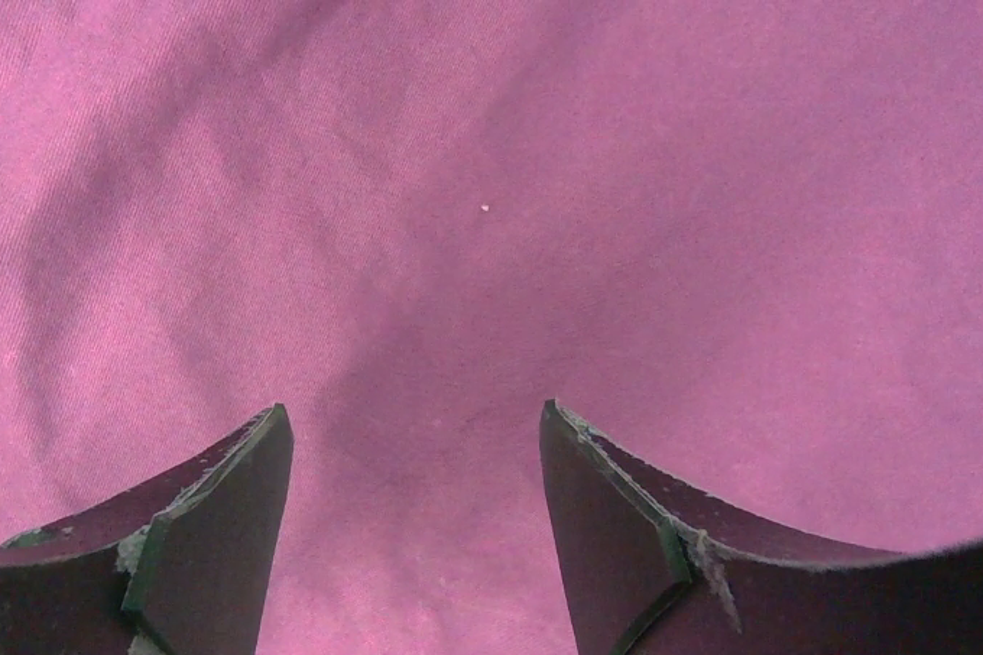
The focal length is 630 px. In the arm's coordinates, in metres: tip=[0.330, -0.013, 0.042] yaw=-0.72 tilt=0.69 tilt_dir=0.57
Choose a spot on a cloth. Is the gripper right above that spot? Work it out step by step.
Cloth: at (408, 217)
Going straight down, the gripper lands at: (390, 382)
Gap right in the picture ~ 0.006 m
Gap up in the picture ~ 0.046 m
Picture right, in the arm's axes = (cos(yaw), sin(yaw)) = (cos(-0.72), sin(-0.72)) = (0.752, -0.659)
Picture up, in the arm's axes = (-sin(yaw), cos(yaw)) = (0.659, 0.752)
Move = gap right * picture right + gap up * picture up = 0.006 * (0.752, -0.659) + 0.046 * (0.659, 0.752) = (0.035, 0.031) m
Target = tip + move = (0.330, -0.013) + (0.035, 0.031) = (0.365, 0.018) m
Distance to move = sqrt(0.035**2 + 0.031**2) = 0.047 m
Lined up (within 0.02 m)? 0.047 >= 0.02, so no
